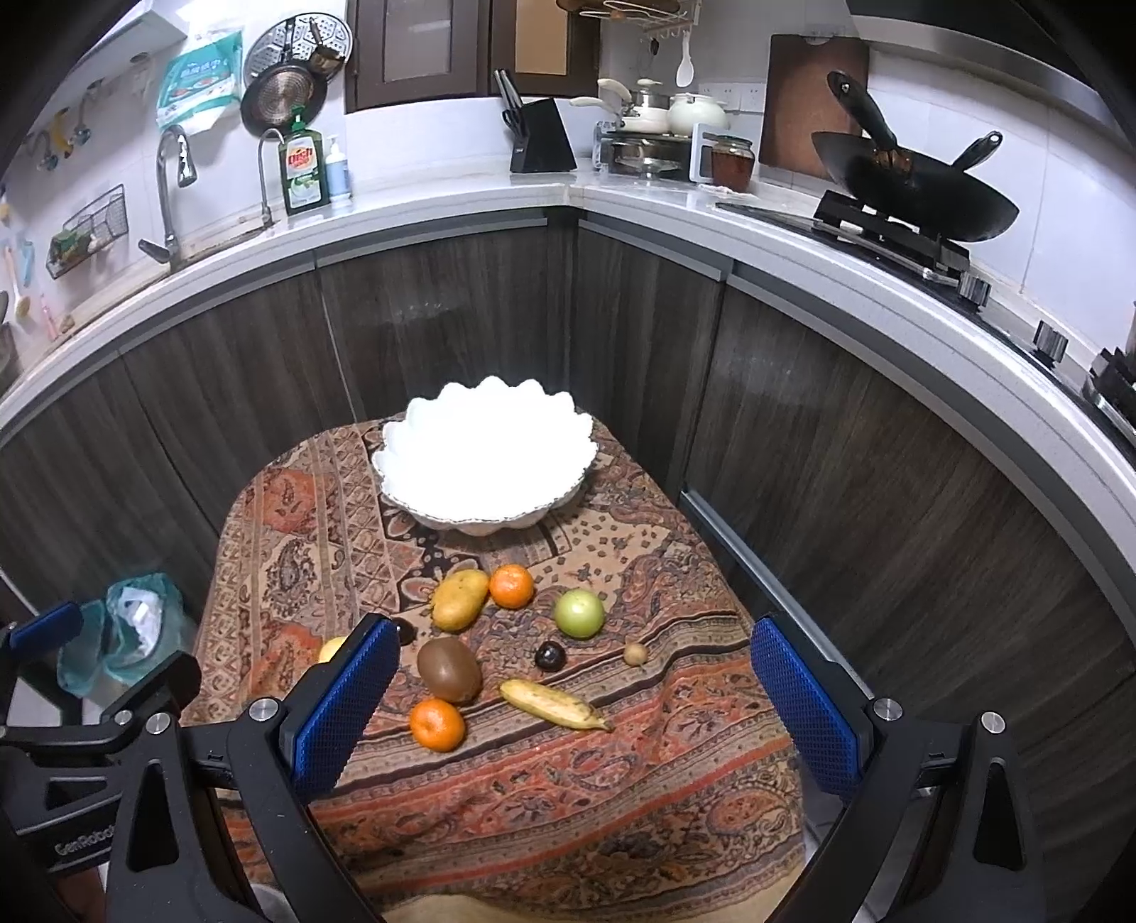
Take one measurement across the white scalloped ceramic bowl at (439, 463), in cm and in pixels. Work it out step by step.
Real size ≈ 27.1 cm
Opposite edges: (380, 475), (590, 436)
Size in the image = sqrt((590 - 380)^2 + (475 - 436)^2) = 214 px
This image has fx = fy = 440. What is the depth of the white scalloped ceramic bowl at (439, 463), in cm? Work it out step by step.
Distance = focal length * real size / size in the image = 440 * 27.1 / 214 = 55.7 cm
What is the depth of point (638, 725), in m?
0.350
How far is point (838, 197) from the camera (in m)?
0.431
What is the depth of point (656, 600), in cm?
44.7
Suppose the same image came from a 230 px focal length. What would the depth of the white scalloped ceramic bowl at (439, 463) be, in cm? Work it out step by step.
Distance = focal length * real size / size in the image = 230 * 27.1 / 214 = 29.1 cm
